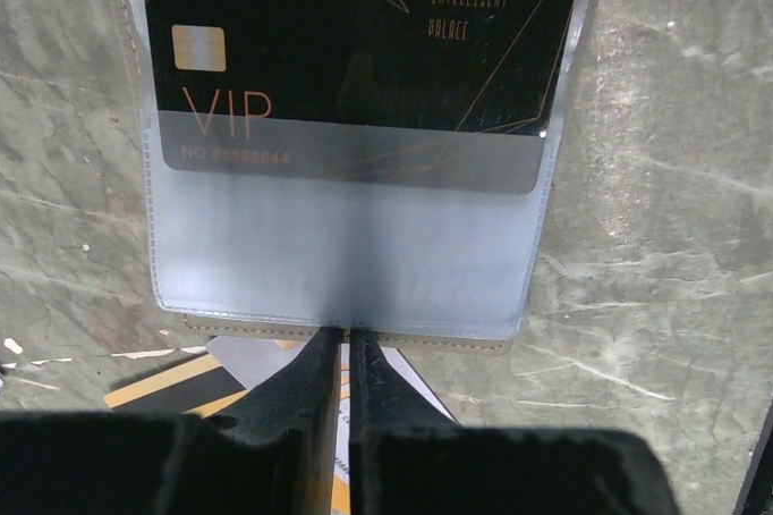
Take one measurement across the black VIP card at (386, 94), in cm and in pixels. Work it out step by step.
Real size ≈ 8.6 cm
Opposite edges: (156, 94), (552, 94)
Size in pixels = 552 − 156 = 396 px
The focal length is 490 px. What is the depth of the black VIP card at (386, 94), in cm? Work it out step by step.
Depth = focal length × real size / size in pixels = 490 × 8.6 / 396 = 10.6 cm
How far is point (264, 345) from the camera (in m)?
0.161
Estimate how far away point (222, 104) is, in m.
0.108
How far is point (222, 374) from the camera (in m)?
0.171
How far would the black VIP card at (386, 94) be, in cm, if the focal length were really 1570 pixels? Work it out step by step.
Depth = focal length × real size / size in pixels = 1570 × 8.6 / 396 = 34.1 cm
